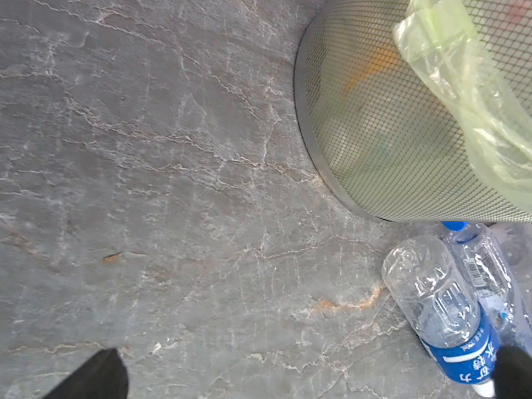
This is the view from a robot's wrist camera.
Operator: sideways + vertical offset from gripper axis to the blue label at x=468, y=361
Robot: 14.9 centimeters right; 20.7 centimeters down
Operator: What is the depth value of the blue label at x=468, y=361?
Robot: about 32.7 centimeters
